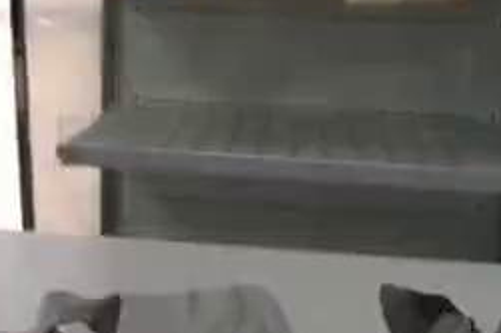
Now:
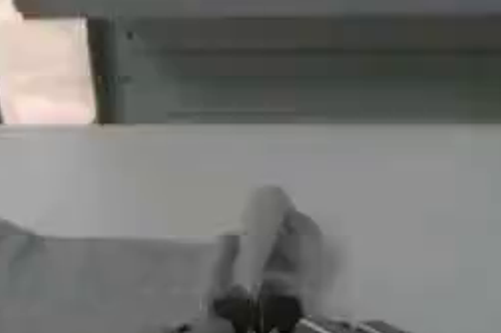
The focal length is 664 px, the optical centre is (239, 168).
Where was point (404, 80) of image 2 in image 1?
[356, 235]
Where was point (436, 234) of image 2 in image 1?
[322, 299]
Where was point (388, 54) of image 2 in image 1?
[343, 213]
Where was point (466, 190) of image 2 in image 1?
[344, 281]
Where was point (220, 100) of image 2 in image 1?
[204, 241]
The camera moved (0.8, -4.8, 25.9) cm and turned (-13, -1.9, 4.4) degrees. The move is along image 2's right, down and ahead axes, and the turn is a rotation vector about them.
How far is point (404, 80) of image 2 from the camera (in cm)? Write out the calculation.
In image 1: (356, 235)
Lens distortion: small
Corrected for the turn = (356, 235) rotated by (13, 1.9, -4.4) degrees = (379, 74)
Parallax in x = 379 - 404 = -25 px
Pixels from centre = 379 - 239 = 140 px
Depth = (focal length * move right - pixels from centre * move ahead) / parallax = (664 * 0.8 - 140 * 25.9) / (-25) = (531.2 - 3626) / (-25) = -3094.8 / (-25) = 123.8 cm
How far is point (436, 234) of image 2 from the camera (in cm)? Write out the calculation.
In image 1: (322, 299)
Lens distortion: small
Corrected for the turn = (322, 299) rotated by (13, 1.9, -4.4) degrees = (347, 140)
Parallax in y = 140 - 234 = -94 px
Pixels from centre = 140 - 168 = -28 px
Depth = (focal length * move down - pixels from centre * move ahead) / parallax = (664 * (-4.8) - (-28) * 25.9) / (-94) = (-3187.2 - (-725.2)) / (-94) = -2462 / (-94) = 26.2 cm
